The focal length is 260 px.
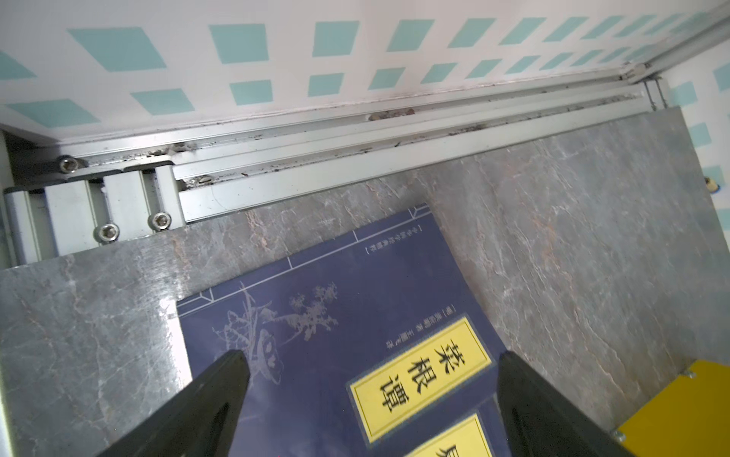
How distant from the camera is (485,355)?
0.174 metres

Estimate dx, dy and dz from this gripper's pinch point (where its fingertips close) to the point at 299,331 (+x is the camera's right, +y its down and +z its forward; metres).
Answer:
(-0.044, 0.014, 0.067)

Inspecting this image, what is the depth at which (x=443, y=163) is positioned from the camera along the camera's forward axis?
0.753 feet

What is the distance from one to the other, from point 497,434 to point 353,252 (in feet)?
0.549

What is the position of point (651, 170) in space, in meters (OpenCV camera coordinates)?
(0.358, -0.060, 0.322)

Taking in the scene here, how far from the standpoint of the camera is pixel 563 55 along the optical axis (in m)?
0.306

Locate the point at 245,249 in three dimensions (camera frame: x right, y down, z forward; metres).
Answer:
(-0.085, 0.018, 0.174)

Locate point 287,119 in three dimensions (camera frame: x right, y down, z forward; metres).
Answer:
(-0.076, -0.088, 0.236)

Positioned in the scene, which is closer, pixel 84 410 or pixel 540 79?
pixel 84 410

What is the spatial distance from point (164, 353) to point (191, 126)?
0.537 ft

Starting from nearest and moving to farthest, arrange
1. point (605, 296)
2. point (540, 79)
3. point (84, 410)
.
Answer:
1. point (84, 410)
2. point (605, 296)
3. point (540, 79)

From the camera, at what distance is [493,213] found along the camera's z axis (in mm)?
239

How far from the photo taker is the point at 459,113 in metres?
0.292

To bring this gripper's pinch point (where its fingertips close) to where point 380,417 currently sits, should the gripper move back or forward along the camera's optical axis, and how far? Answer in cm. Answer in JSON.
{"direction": "forward", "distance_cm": 6.1}

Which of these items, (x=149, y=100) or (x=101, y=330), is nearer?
(x=101, y=330)

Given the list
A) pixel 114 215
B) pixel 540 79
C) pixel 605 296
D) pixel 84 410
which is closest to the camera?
pixel 84 410

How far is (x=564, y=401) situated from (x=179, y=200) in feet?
0.748

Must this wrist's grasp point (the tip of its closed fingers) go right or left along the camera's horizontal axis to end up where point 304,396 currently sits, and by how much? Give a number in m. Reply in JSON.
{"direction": "left", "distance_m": 0.038}

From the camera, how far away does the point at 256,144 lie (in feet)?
0.737

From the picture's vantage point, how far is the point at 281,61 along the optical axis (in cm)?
18.0

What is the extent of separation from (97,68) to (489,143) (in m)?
0.301

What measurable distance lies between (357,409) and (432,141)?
21.3 cm

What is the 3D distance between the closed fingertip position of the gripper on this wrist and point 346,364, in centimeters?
7.7

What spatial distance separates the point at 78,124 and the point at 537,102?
434 millimetres

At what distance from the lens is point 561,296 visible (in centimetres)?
25.1

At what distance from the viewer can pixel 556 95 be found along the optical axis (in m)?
0.334

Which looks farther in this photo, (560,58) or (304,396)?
(560,58)
